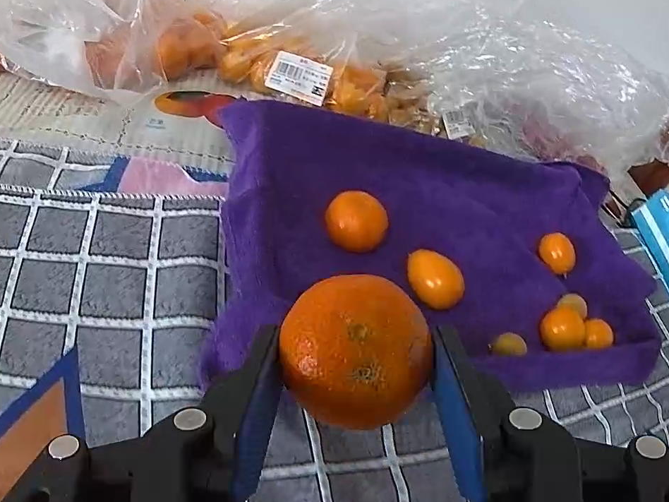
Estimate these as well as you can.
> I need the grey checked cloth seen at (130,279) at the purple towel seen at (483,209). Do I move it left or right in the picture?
right
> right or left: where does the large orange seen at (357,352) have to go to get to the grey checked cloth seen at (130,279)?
left
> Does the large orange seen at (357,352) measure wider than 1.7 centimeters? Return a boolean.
true
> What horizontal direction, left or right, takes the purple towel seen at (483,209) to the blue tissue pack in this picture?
right
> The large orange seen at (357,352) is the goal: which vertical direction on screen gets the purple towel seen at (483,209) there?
down
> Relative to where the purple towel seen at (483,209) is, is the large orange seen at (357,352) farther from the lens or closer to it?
closer
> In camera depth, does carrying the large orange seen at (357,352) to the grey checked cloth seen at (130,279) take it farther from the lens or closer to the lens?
farther
